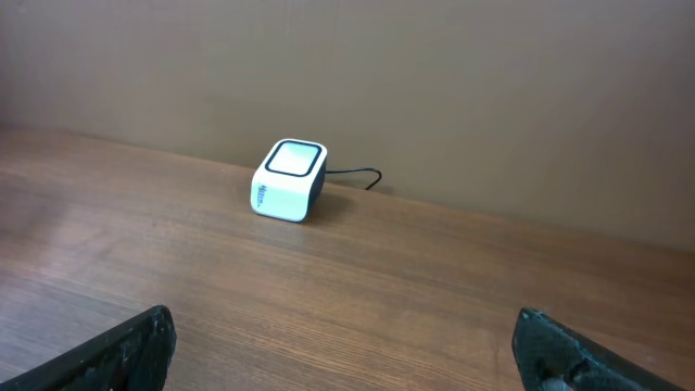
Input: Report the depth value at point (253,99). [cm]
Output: ~66.2 cm.
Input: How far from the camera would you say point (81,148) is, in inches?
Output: ~27.9 in.
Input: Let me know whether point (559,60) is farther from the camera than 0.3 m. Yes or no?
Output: Yes.
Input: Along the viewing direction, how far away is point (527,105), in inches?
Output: ~21.7 in.
